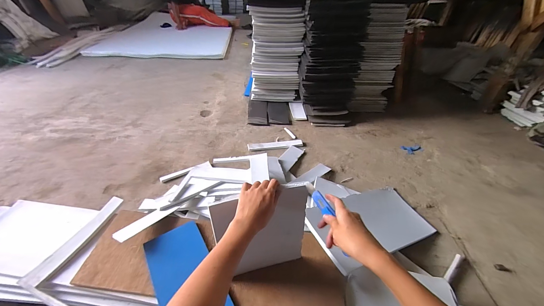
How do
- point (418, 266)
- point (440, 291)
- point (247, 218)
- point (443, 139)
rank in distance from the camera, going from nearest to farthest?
point (247, 218) < point (440, 291) < point (418, 266) < point (443, 139)

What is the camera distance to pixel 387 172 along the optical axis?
1.072 meters

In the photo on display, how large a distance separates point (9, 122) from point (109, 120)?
1.684 ft

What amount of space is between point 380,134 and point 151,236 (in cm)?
122.9

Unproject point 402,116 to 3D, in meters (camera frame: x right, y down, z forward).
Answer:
(0.826, -0.234, 1.450)

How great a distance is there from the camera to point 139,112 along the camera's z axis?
4.649ft

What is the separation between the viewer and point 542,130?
50.08 inches

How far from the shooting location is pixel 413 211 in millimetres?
872

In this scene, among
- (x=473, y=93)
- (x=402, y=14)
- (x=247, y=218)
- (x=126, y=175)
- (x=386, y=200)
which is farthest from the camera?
(x=473, y=93)

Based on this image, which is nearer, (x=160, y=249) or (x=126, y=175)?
(x=160, y=249)

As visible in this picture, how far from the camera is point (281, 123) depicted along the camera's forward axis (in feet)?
4.473

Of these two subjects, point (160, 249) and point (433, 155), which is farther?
point (433, 155)

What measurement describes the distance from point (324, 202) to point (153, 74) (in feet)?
6.279

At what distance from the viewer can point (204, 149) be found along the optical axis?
116.4 centimetres

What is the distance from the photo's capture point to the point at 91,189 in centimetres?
94.3

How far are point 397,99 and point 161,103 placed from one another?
5.075ft

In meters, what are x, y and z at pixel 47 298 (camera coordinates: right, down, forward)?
(-0.557, 0.362, 0.569)

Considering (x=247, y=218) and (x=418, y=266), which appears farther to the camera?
(x=418, y=266)

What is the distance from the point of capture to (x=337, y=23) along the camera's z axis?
1.088 meters

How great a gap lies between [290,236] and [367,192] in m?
0.449

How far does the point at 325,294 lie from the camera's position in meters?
0.585

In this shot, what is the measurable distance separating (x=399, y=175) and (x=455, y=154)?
0.406m

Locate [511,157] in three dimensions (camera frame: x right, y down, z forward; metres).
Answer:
(1.209, 0.024, 1.157)
